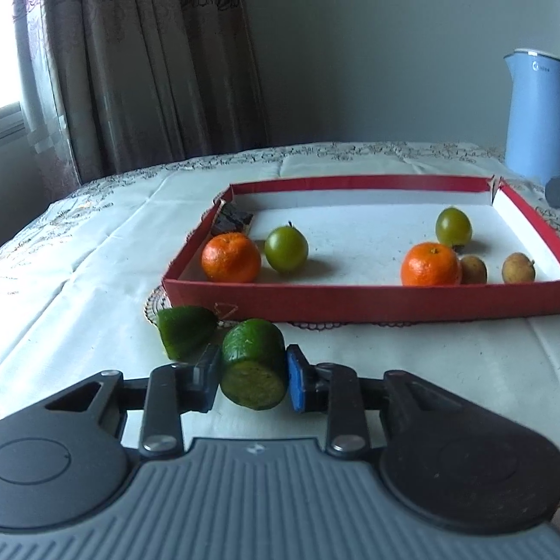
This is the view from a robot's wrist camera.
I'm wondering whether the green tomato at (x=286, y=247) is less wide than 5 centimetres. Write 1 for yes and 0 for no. 1
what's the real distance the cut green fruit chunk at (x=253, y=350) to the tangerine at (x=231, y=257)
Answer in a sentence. My estimate is 11.2 centimetres.
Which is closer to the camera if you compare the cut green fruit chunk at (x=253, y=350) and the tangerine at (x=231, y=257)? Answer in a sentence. It looks like the cut green fruit chunk is nearer.
